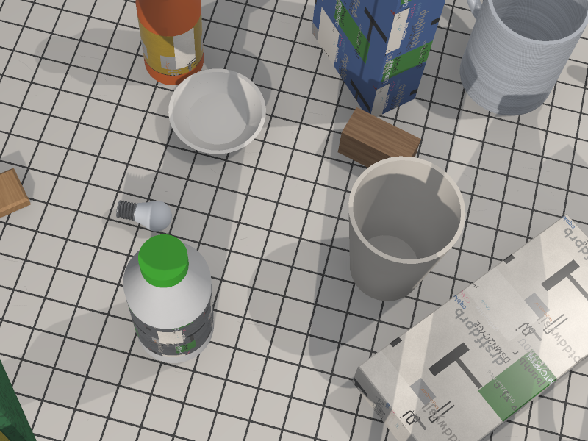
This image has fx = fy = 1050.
1. What's the z-distance of the point at (358, 79) from the camera, in inches? Tell me briefly.
The depth of the point at (358, 79) is 32.2 in.
2. What's the distance to the bottle at (170, 299) from the camera position, in inches? Use a full sentence.
Seen from the camera, the bottle at (170, 299) lies at a depth of 25.7 in.
3. What distance separates the cup at (401, 225) from the camera, in inches? Tell me briefly.
The camera depth at the cup at (401, 225) is 30.6 in.
4. Based on this photo, what's the distance between the point at (19, 205) and the bottle at (170, 299), in inches? Use a full sentence.
Measured in 3D, the distance from the point at (19, 205) to the bottle at (170, 299) is 7.6 in.
5. How far away does the block at (375, 140) sit from the point where this was shot, in inches? Use a full sentence.
Seen from the camera, the block at (375, 140) lies at a depth of 31.2 in.
6. Give the depth of the point at (50, 261) relative to the camera. (Unit: inches) Use a full sentence.
Judging by eye, the point at (50, 261) is 30.5 in from the camera.
